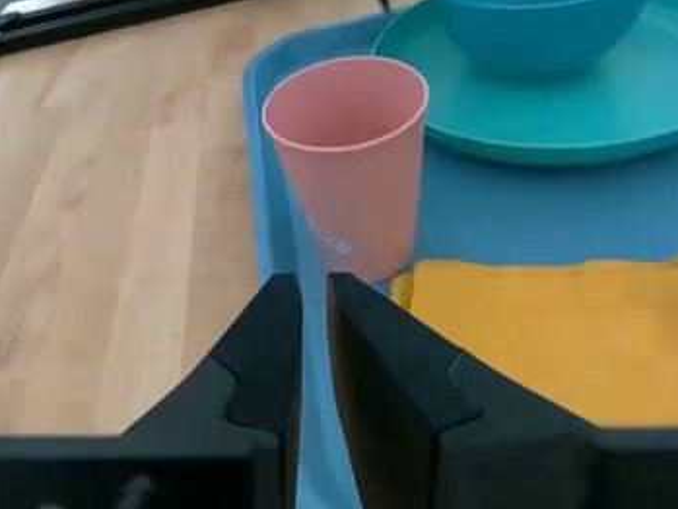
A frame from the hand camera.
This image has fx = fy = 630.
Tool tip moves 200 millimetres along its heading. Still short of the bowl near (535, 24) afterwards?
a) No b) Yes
b

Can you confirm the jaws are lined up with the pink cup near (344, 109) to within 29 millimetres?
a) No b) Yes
a

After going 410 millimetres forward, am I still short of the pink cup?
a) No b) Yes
a

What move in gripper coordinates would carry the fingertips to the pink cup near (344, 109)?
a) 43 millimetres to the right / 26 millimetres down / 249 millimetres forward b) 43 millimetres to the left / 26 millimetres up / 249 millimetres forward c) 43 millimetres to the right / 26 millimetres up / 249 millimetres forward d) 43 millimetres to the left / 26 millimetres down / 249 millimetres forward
a

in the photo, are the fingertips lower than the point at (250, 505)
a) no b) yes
a

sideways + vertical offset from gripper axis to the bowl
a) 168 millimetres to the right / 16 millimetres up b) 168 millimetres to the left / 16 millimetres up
a

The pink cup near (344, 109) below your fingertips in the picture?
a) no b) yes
a

